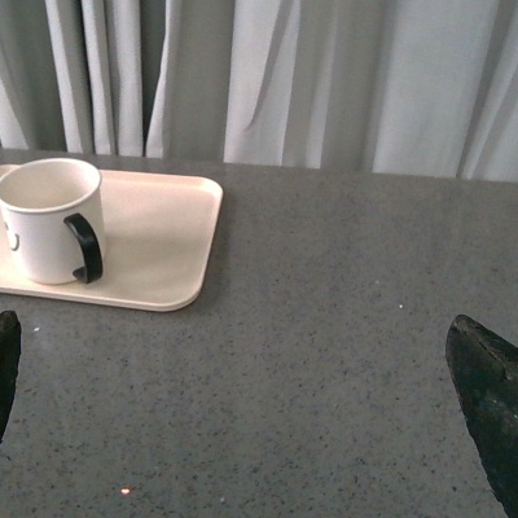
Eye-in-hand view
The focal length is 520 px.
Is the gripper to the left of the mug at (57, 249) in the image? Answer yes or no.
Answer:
No
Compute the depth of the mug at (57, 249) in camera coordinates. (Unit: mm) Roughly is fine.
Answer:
Approximately 445 mm
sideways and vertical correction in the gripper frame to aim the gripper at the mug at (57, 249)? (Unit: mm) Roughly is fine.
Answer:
125 mm left; 180 mm down
